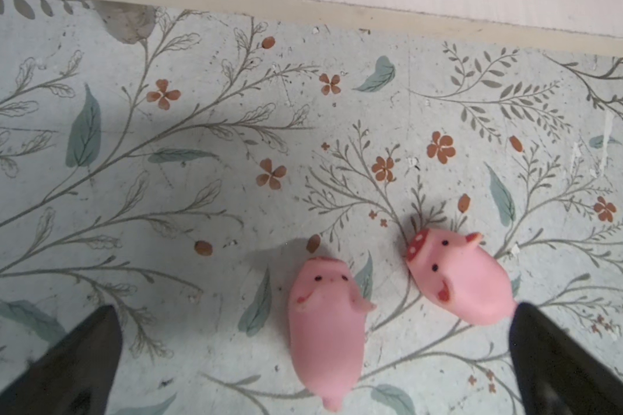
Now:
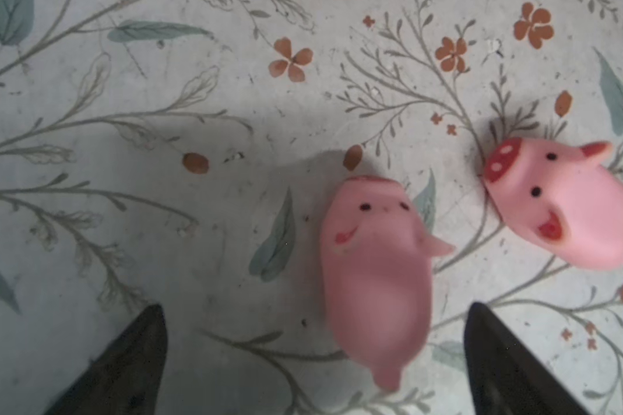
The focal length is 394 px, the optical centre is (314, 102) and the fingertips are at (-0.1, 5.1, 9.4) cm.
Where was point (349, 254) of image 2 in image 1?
[305, 311]
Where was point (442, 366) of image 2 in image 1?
[378, 405]
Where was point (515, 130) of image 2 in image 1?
[429, 222]
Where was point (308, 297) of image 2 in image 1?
[280, 348]
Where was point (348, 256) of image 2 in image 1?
[304, 313]
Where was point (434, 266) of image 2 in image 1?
[370, 324]
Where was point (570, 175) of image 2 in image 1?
[456, 255]
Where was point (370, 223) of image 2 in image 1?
[321, 290]
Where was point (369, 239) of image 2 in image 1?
[319, 301]
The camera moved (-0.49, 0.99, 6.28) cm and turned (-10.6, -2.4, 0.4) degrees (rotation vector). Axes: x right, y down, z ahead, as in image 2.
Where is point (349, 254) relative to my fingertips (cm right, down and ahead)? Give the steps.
In image 1: (305, 311)
Lens distortion: small, but non-square pixels can throw off triangulation
Depth ≈ 10.1 cm
Right of the camera ≈ 0.9 cm
Down from the camera ≈ 3.6 cm
Offset = (right, down, depth) - fingertips = (0.9, 3.6, 10.1) - (-0.1, 5.1, 9.4) = (1.0, -1.5, 0.7) cm
Would the fingertips close on that exact spot? maybe
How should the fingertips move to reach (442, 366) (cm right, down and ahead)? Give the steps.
In image 1: (378, 405)
Lens distortion: small, but non-square pixels can throw off triangulation
Depth ≈ 12.6 cm
Right of the camera ≈ 4.1 cm
Down from the camera ≈ 7.9 cm
Offset = (right, down, depth) - fingertips = (4.1, 7.9, 12.6) - (-0.1, 5.1, 9.4) = (4.2, 2.8, 3.2) cm
Would the fingertips close on that exact spot? no
